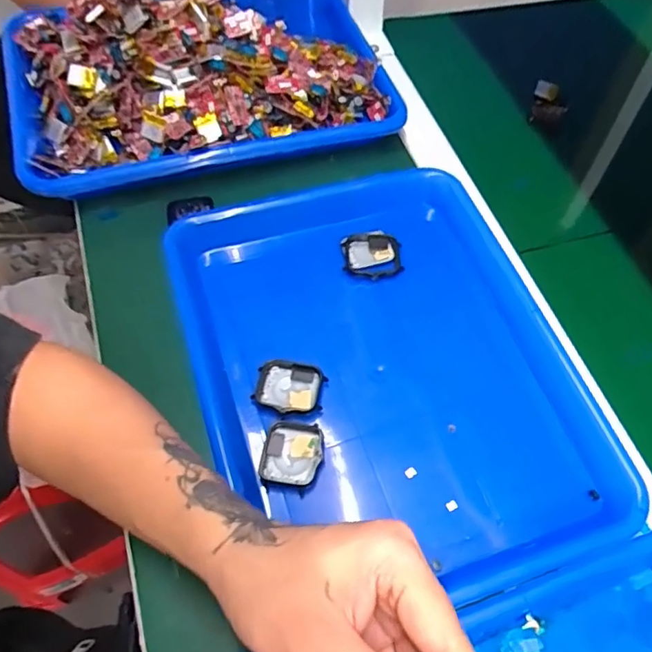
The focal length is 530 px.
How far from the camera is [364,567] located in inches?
7.53

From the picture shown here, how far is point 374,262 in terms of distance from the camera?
440 millimetres

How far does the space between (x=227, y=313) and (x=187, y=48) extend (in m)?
0.23

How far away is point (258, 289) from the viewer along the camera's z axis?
0.47 metres

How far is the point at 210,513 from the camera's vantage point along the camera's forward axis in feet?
0.78

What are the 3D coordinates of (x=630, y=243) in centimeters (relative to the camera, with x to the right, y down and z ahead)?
(90.2, -23.2, 152.0)

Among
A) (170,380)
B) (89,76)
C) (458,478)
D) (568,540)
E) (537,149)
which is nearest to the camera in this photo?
(568,540)

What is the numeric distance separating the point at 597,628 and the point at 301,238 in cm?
35.5

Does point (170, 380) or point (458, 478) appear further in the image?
point (170, 380)

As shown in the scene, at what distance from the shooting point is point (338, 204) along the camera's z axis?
1.507 feet

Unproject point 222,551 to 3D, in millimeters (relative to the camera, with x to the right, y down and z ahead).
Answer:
(-44, 99, 223)

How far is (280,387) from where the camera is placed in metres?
0.37

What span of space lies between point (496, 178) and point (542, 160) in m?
0.07

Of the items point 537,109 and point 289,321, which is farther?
point 537,109

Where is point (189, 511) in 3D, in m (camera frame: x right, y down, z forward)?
(-0.062, 0.088, 0.242)

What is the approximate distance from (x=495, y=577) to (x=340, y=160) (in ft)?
1.26

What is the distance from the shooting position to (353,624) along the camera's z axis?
19.2 cm

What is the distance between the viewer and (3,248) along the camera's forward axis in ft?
4.56

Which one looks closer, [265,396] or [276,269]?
[265,396]

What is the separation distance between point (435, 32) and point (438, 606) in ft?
2.18

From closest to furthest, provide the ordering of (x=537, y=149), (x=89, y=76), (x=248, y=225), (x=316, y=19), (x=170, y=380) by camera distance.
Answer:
(x=248, y=225)
(x=89, y=76)
(x=170, y=380)
(x=316, y=19)
(x=537, y=149)

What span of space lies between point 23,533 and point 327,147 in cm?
79.8

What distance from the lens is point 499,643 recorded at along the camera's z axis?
10.64 inches
